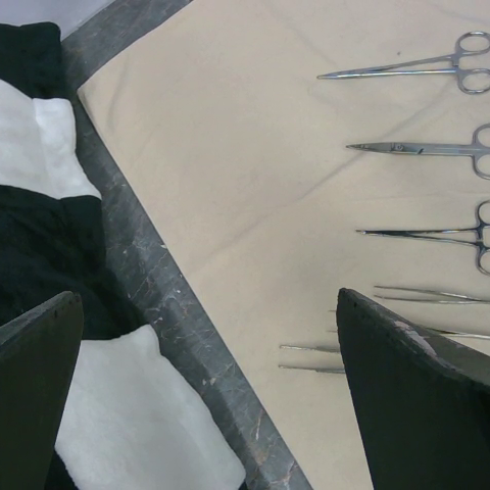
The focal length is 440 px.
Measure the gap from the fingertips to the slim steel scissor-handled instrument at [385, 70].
Distance is 38.4 centimetres.
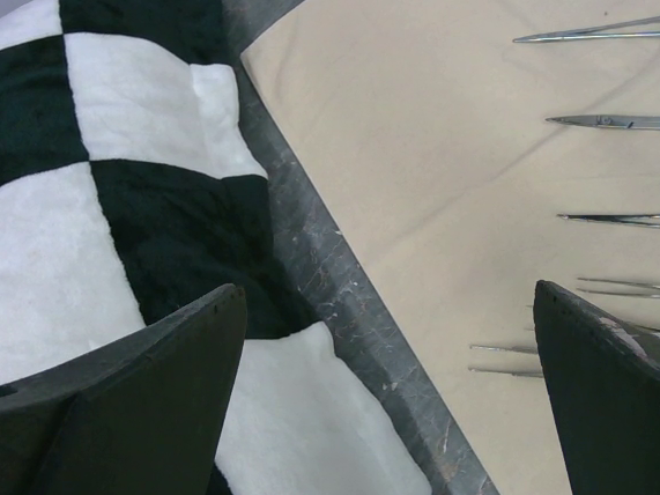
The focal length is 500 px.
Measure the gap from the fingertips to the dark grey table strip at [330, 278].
Distance is 29.7 centimetres.
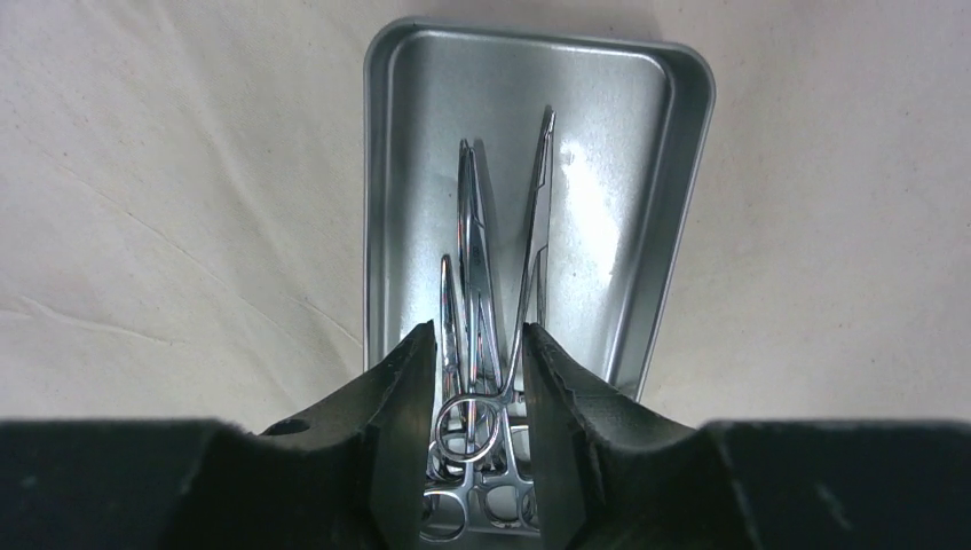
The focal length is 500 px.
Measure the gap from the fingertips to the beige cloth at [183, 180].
Distance is 10.8 centimetres.
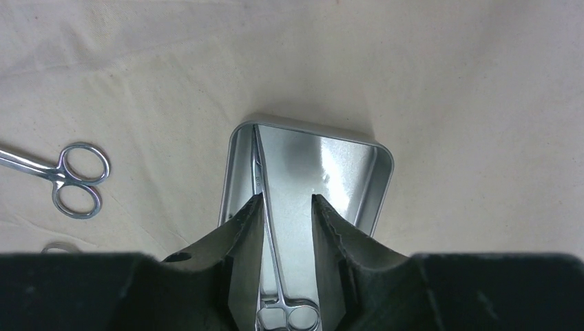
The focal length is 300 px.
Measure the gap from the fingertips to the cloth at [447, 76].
Distance is 11.6 centimetres.
